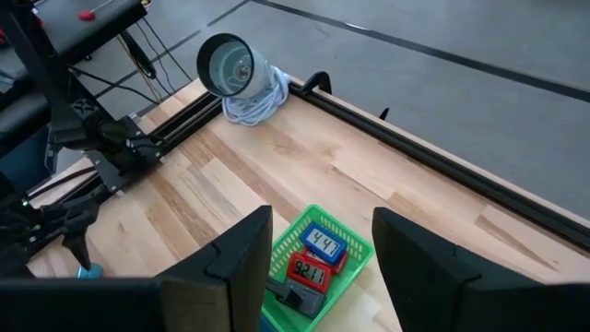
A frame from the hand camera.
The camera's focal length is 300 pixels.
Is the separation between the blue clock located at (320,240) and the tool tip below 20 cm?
no
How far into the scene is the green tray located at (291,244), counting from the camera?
The camera is 44.0 cm from the green tray located at (291,244).
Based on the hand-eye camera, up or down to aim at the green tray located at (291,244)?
I'd say down.
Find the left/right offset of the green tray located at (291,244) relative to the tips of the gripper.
About 1.7 cm left.
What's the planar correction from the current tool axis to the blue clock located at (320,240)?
The in-plane displacement from the gripper axis to the blue clock located at (320,240) amounts to 2.4 cm right and 19.4 cm down.
